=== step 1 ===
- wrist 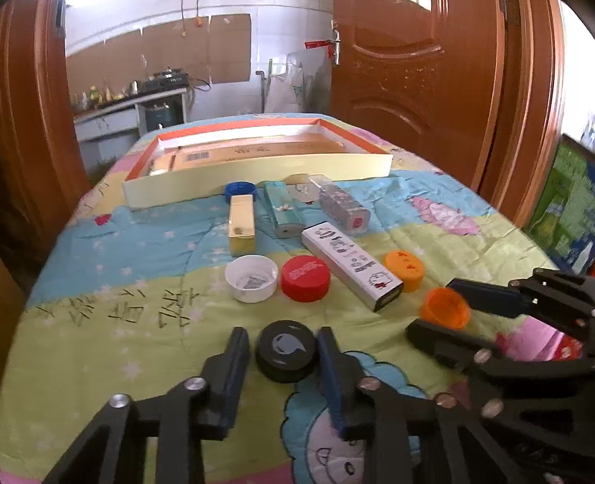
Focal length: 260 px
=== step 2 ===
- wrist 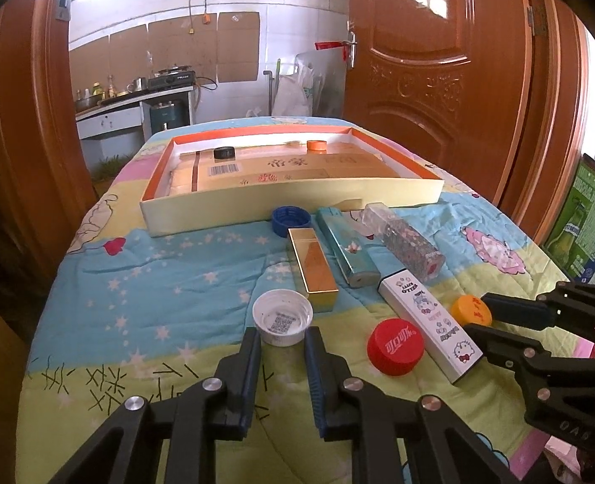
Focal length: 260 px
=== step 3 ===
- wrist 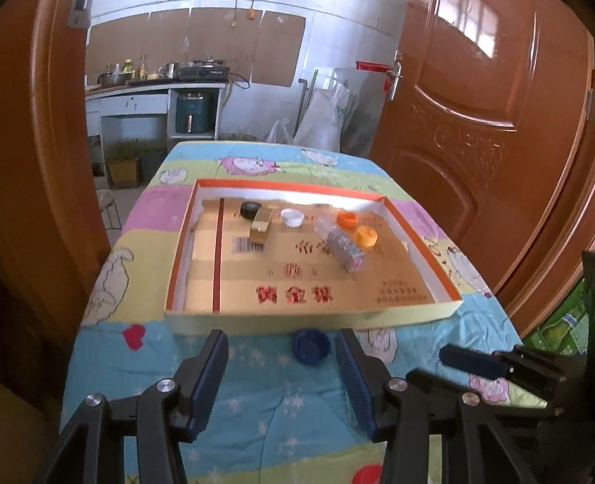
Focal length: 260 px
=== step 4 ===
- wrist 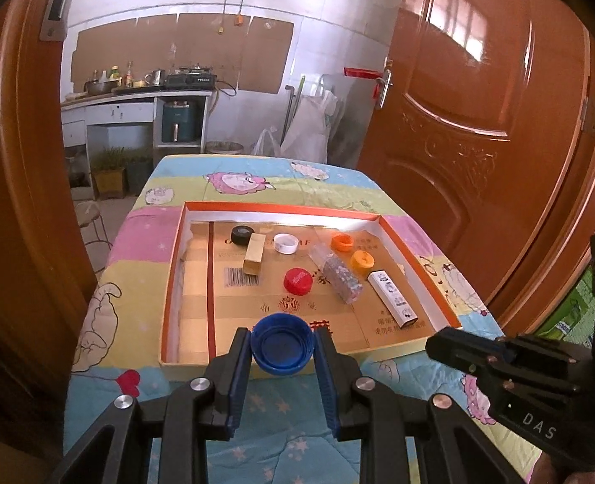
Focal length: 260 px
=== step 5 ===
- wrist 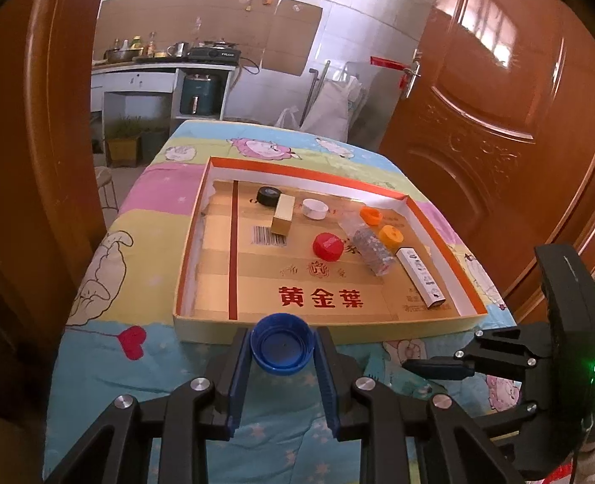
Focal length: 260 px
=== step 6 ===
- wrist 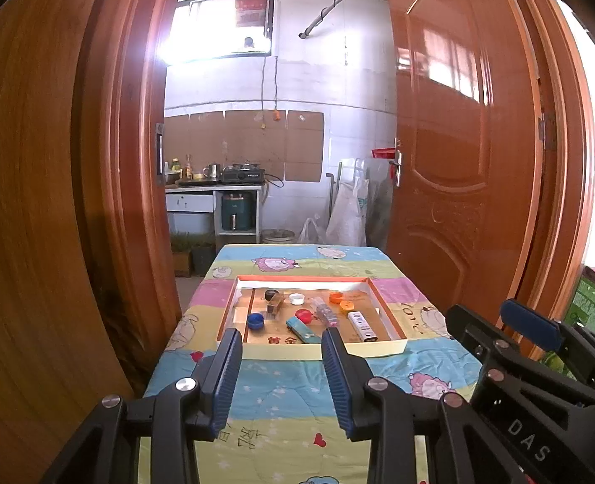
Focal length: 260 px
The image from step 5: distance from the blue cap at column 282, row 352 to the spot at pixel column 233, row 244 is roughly 133 mm
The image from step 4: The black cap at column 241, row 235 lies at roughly 310 mm from the camera.
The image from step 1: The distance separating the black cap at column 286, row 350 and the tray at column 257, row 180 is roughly 187 mm.
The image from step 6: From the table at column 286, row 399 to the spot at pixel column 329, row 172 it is 2227 mm.
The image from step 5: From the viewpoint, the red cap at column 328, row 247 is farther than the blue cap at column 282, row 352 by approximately 126 mm.
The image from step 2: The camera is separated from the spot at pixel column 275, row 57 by 1774 mm.
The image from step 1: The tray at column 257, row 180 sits 254 mm from the camera.
